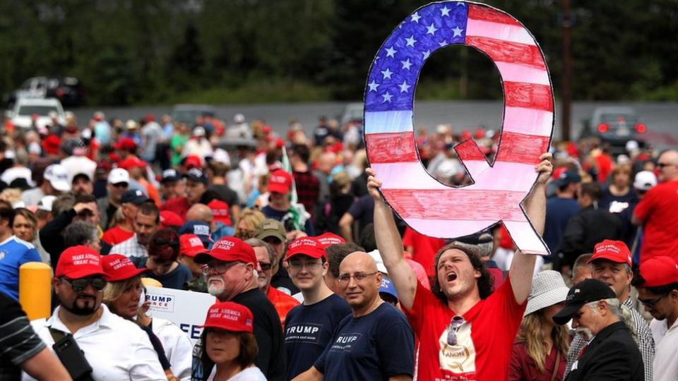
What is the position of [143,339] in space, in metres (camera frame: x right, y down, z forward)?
(-0.88, 0.67, 10.29)

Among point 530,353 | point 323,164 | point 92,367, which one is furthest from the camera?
point 323,164

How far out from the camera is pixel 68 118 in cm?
4632

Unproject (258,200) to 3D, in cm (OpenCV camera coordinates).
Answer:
(-84, 11, 2402)

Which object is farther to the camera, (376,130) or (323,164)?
(323,164)

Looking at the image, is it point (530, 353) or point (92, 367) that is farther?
point (530, 353)

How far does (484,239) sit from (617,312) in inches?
212

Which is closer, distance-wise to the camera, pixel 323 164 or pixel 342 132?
pixel 323 164

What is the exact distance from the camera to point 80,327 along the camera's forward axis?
33.5ft

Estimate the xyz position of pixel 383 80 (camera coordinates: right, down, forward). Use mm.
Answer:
(224, -562, 11670)

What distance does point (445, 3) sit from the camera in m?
11.5

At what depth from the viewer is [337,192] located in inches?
1021

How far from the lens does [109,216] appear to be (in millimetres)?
22529

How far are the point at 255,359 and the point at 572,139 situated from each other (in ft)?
225

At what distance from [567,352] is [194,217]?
826 centimetres

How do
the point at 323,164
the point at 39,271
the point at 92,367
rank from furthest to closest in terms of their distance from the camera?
1. the point at 323,164
2. the point at 39,271
3. the point at 92,367

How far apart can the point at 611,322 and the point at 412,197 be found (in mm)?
1274

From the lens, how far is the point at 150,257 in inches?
619

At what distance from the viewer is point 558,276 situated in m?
12.9

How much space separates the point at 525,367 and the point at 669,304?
1383 mm

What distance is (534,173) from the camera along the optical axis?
36.5ft

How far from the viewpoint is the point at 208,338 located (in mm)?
10588

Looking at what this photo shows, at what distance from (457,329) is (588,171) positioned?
26021 mm
